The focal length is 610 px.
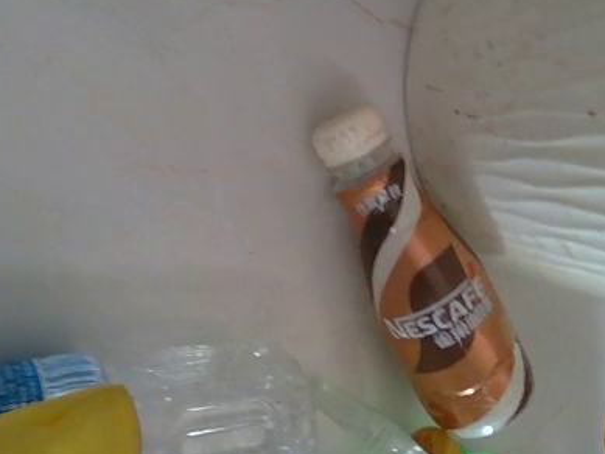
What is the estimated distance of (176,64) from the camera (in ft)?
0.814

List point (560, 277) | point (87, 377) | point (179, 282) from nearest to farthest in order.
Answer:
1. point (87, 377)
2. point (179, 282)
3. point (560, 277)

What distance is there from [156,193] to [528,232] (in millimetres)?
164

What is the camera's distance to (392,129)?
12.15 inches

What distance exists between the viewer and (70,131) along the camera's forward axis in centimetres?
23.1

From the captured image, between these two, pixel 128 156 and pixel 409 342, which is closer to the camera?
pixel 128 156

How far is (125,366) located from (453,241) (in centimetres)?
14.8

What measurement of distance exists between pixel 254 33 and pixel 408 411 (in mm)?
212

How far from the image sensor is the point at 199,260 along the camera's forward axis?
0.862 ft

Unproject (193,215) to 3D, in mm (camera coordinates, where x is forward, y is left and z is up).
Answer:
(259, 45, 5)

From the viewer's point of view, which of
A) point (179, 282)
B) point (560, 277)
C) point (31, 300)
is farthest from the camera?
point (560, 277)

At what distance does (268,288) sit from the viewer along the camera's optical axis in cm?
28.2

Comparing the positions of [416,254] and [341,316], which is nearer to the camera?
[416,254]

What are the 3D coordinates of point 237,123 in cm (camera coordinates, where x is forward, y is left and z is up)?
(26.4, 2.8, 4.5)

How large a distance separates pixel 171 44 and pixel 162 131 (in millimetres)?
35

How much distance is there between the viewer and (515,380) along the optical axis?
28.4 centimetres

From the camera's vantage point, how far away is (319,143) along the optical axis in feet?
0.884

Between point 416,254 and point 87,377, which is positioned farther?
point 416,254

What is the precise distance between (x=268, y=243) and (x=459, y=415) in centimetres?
12.0

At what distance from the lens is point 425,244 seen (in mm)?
269

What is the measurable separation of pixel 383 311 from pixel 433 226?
0.046 meters

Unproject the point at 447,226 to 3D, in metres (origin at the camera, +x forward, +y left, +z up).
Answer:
(0.280, -0.067, 0.000)

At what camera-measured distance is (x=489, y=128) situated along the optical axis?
0.261 metres
